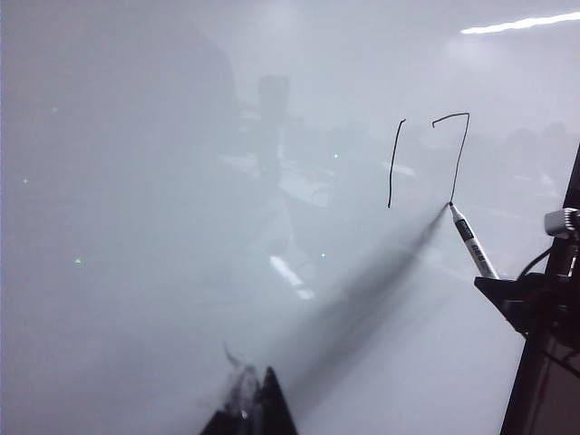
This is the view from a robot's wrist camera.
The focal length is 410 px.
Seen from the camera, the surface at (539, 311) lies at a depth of 39 cm.
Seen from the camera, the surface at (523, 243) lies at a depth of 58 cm.
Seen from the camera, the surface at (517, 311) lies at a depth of 39 cm.
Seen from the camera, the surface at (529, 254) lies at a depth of 59 cm.
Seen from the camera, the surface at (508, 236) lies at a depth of 56 cm.
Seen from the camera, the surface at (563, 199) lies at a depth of 59 cm.
